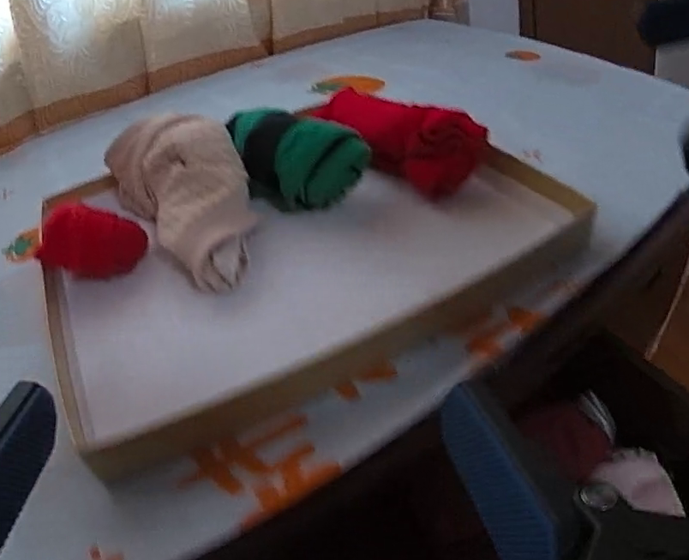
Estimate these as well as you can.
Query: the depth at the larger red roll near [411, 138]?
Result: 32.6 cm
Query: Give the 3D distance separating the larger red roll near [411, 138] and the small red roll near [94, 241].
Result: 20.5 cm
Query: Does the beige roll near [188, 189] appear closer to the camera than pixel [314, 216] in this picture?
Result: yes
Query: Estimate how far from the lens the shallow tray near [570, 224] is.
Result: 26.0 cm
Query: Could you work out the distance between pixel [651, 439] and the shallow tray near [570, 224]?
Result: 16.8 cm
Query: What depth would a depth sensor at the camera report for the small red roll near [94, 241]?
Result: 27.4 cm
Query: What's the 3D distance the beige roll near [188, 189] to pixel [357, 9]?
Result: 54.0 cm
